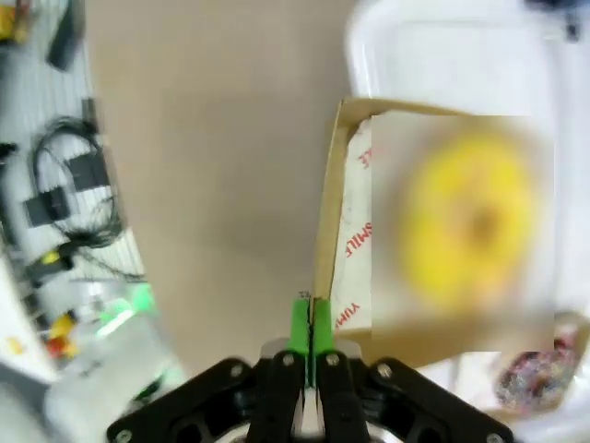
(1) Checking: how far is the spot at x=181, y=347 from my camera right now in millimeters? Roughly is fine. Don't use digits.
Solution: three hundred fifty-eight millimetres
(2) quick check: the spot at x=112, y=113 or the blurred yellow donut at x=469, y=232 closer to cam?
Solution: the blurred yellow donut at x=469, y=232
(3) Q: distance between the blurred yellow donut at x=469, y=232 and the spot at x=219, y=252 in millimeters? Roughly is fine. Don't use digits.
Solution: two hundred ten millimetres
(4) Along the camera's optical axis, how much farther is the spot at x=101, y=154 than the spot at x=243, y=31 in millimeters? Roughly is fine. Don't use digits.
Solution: two hundred seven millimetres
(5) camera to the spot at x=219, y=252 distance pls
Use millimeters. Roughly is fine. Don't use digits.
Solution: two hundred ninety-nine millimetres
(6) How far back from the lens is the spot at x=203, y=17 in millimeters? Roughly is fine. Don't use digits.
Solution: two hundred twenty-three millimetres
